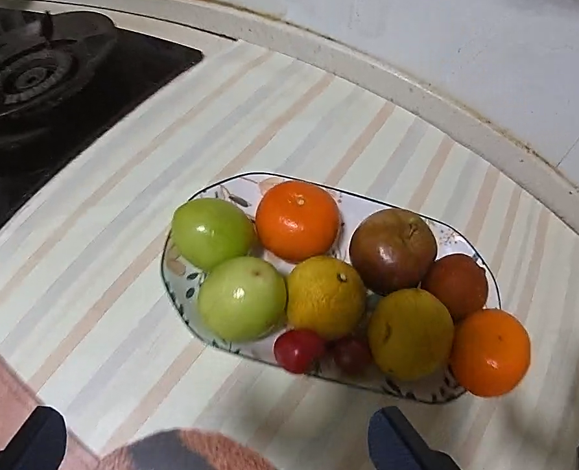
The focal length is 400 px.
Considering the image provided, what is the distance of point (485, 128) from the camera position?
406mm

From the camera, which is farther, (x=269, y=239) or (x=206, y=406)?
(x=269, y=239)

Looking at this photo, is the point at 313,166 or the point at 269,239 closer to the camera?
the point at 269,239

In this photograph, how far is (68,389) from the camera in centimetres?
24.6

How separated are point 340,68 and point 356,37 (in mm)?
47

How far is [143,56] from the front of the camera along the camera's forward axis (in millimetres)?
461

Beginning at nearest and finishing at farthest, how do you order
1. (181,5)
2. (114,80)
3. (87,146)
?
1. (87,146)
2. (114,80)
3. (181,5)

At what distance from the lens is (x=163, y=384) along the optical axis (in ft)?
0.85

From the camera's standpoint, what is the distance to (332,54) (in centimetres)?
45.2

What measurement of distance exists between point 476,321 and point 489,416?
0.10 meters

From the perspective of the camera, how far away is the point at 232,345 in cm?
25.7

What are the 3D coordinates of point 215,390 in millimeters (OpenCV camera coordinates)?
(-51, 110, 264)

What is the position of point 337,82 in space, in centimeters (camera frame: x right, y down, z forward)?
(6.5, -19.0, 46.8)

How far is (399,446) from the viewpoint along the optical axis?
9.3cm

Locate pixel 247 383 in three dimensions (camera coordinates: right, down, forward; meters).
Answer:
(-0.028, 0.106, 0.270)

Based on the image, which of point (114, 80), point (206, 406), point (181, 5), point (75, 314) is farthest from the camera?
point (181, 5)

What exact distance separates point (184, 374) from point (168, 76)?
34.9 centimetres

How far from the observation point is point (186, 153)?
0.38 m

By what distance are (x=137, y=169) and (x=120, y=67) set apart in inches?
7.32

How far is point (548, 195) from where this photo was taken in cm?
40.5

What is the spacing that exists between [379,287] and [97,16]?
485 mm

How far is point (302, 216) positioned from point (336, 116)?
0.20 meters

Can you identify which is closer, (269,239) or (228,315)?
(228,315)
